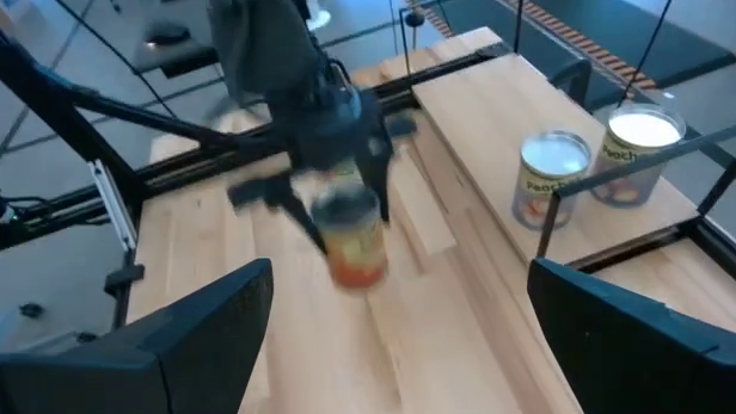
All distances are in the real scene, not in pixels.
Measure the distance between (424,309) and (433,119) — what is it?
30.5cm

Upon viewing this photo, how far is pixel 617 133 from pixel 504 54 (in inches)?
15.05

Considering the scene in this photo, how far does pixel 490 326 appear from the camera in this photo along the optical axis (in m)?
0.440

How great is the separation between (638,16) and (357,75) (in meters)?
2.253

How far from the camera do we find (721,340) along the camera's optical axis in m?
0.062

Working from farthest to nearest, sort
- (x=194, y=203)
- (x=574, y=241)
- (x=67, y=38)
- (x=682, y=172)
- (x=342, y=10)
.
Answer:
(x=67, y=38), (x=342, y=10), (x=682, y=172), (x=194, y=203), (x=574, y=241)

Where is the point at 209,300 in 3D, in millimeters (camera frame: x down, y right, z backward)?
(19, -32, -78)

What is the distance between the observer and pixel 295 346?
469 millimetres

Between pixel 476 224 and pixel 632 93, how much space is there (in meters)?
1.787

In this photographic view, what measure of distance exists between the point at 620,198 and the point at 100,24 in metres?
4.236

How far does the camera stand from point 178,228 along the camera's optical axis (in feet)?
2.088

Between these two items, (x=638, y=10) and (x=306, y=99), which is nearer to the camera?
(x=306, y=99)

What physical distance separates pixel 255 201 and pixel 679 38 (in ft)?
8.413

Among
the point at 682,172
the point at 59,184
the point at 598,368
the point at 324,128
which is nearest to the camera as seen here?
the point at 598,368

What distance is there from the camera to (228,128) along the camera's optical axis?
78.7cm

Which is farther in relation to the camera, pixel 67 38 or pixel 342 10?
pixel 67 38

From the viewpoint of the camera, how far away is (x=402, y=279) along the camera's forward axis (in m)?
0.498

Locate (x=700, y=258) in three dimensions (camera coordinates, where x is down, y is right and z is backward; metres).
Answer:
(0.059, 0.384, -0.442)

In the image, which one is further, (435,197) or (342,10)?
(342,10)

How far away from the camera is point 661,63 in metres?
1.907

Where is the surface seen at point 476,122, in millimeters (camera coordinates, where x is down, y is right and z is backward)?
(-130, 166, -595)

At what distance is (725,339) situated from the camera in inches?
2.45

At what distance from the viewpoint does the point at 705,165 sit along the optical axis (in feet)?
4.900
